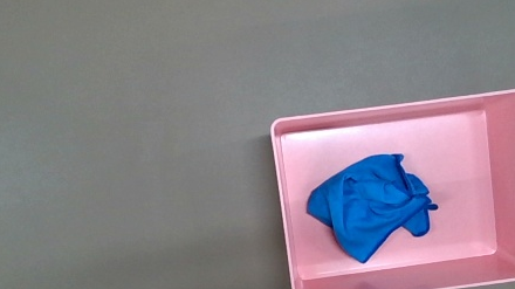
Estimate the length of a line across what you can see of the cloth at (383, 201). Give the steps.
Physical span ≈ 14.3 cm
Opposite edges: (333, 232), (420, 180)
Span in the image = √((420 − 333)² + (232 − 180)²) = 101 px
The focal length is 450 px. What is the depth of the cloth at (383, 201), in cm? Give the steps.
Depth = focal length × physical span ÷ span in the image = 450 × 14.3 ÷ 101 = 63.7 cm
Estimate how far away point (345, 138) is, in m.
0.65
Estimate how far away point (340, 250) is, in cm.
67.0
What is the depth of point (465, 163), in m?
0.66
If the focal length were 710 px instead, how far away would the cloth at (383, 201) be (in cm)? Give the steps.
Depth = focal length × physical span ÷ span in the image = 710 × 14.3 ÷ 101 = 100.5 cm
